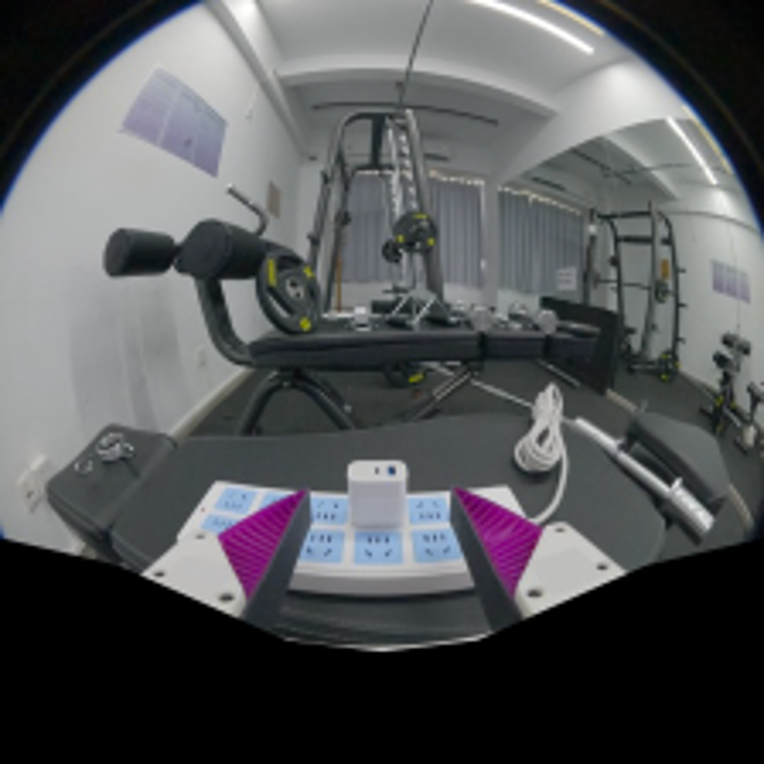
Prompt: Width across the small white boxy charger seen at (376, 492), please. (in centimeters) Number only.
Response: 4.1

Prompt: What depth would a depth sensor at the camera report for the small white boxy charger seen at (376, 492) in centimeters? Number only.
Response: 21.3

